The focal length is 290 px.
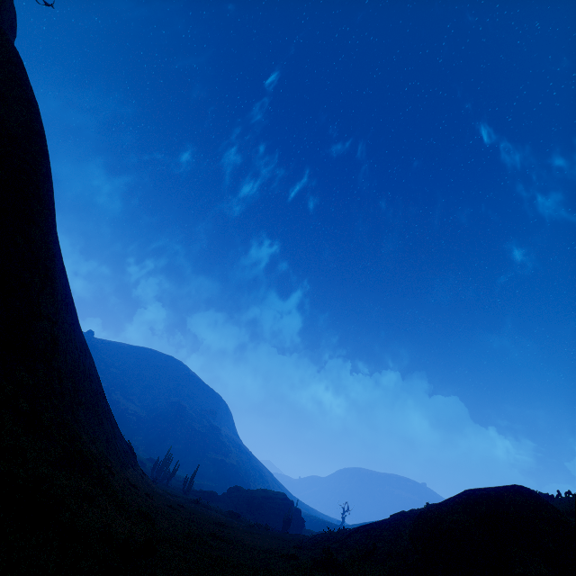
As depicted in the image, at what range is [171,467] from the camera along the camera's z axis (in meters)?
74.0

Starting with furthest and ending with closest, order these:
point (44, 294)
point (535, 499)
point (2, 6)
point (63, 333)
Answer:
point (2, 6), point (63, 333), point (44, 294), point (535, 499)

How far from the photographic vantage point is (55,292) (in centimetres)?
970

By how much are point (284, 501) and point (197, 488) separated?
29.7m

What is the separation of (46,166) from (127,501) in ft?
36.2

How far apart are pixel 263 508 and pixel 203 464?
40.7 m

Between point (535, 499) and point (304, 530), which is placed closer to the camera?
point (535, 499)

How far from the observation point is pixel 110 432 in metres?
19.0

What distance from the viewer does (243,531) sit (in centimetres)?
1731

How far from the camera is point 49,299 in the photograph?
8711mm

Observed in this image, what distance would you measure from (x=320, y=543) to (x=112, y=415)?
707 inches

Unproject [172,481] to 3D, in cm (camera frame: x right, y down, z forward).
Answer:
(-2428, 4072, 6047)

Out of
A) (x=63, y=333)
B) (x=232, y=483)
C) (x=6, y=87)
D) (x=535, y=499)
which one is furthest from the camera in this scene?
(x=232, y=483)

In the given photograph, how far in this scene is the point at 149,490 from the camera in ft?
61.1

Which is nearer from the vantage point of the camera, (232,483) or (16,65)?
(16,65)

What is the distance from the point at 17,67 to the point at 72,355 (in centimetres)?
1253

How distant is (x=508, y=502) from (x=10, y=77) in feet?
63.5

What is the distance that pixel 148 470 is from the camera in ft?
200

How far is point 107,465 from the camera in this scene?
1039cm

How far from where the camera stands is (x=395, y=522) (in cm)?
1249

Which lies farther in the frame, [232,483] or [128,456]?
[232,483]

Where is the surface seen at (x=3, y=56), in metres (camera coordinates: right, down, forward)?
(-9.90, -8.05, 10.01)

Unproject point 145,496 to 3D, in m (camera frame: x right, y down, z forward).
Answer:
(-6.13, 8.95, 12.37)
